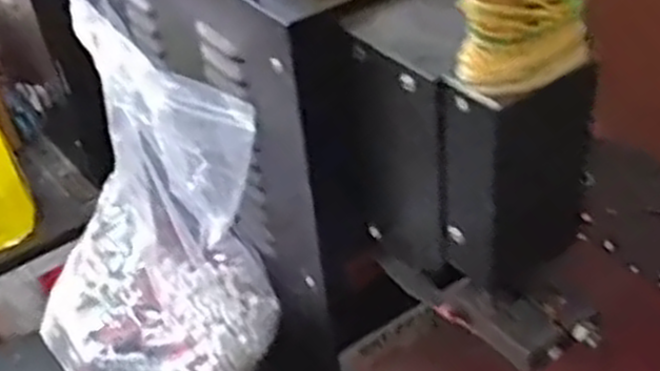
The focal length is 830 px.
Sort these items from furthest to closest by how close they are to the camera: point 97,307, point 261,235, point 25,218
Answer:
point 25,218, point 97,307, point 261,235

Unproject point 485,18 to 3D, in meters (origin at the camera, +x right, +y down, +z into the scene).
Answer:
(0.067, -0.072, 0.354)

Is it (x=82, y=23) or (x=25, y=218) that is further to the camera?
(x=25, y=218)

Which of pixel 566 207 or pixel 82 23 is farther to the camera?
pixel 566 207

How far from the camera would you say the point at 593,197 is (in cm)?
86.2

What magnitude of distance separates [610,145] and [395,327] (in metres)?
0.406

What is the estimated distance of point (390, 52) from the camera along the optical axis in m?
0.410

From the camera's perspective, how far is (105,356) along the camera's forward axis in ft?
2.060

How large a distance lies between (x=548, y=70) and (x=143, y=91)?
0.288m

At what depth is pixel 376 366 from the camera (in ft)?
1.897

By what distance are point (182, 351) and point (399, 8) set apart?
29.5 centimetres

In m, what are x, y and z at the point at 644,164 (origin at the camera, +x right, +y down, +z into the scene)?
(0.335, -0.022, 0.876)

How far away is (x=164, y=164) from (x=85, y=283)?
18.0 cm

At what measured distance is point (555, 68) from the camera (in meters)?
0.374

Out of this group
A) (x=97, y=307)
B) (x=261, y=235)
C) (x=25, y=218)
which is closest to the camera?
(x=261, y=235)

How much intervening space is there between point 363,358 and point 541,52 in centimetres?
29.9

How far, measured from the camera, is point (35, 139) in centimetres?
97.4

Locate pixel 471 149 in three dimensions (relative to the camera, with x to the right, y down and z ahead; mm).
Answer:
(68, -17, 400)

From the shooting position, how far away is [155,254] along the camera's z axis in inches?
24.80

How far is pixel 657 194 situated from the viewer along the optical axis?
2.804ft

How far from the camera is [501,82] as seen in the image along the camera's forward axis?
1.206ft

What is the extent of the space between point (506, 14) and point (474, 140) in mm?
68
